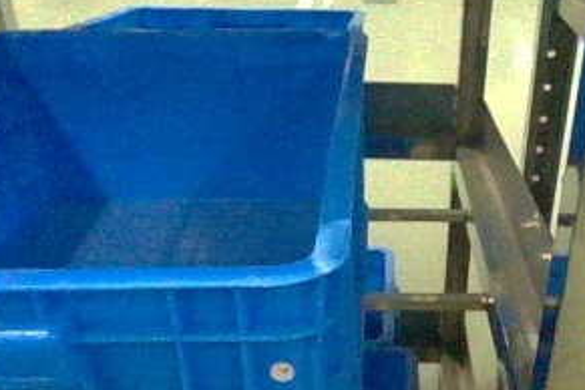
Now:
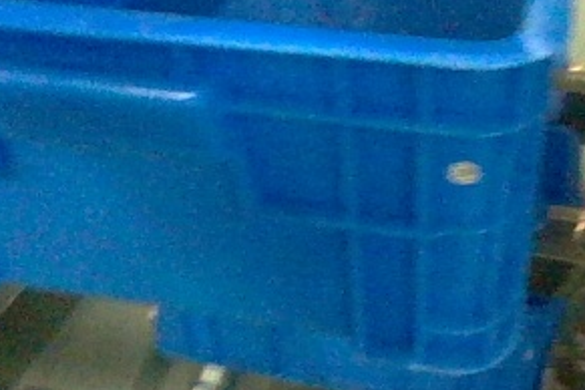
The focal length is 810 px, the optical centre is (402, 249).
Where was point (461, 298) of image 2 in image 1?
out of view
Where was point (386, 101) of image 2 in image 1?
[211, 319]
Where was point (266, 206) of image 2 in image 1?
out of view
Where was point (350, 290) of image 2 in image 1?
out of view
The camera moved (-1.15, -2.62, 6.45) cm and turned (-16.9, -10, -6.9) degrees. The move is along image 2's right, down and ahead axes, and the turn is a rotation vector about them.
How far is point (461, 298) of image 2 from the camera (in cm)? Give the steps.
In image 1: out of view, so can't triangulate
Depth by eye ~ 32.3 cm
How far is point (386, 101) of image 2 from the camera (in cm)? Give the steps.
In image 1: (211, 319)
Lens distortion: small
With the camera's turn undone = (211, 319) rotated by (16.9, 10, 6.9) degrees = (361, 64)
Shift in y = 64 - 101 = -37 px
Pixels from centre = 64 - 249 = -185 px
Depth = (focal length * move down - pixels from centre * move ahead) / shift = (810 * (-2.62) - (-185) * 6.45) / (-37) = (-2122.2 - (-1193.25)) / (-37) = -928.95 / (-37) = 25.1 cm
